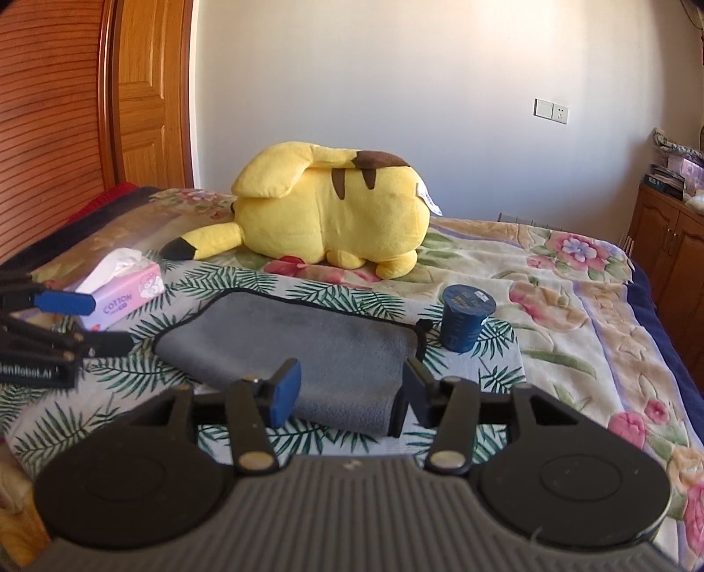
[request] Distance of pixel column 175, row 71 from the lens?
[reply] around 1305 millimeters
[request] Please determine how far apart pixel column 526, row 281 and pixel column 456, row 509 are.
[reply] around 643 millimeters
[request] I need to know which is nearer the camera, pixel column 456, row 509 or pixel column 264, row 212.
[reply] pixel column 456, row 509
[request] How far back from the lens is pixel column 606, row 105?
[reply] around 996 millimeters
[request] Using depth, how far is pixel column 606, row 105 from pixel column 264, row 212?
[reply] around 1586 millimeters
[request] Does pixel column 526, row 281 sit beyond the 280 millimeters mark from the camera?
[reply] yes
